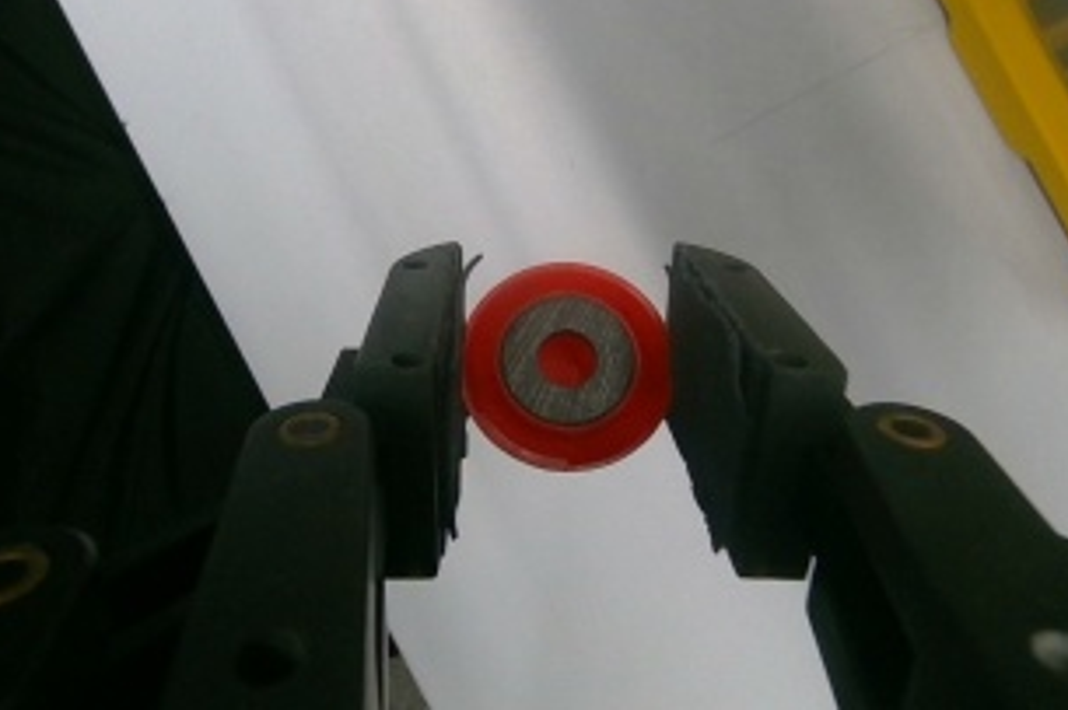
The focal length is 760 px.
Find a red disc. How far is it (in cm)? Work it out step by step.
Location: (555, 445)
Edges: (567, 264), (567, 470)
Apparent size = 470 - 264 = 206 px
True size ≈ 2.6 cm
Depth = focal length * true size / apparent size = 760 * 2.6 / 206 = 9.6 cm
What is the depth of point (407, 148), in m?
0.312
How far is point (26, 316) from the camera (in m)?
0.370
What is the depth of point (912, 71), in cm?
30.0
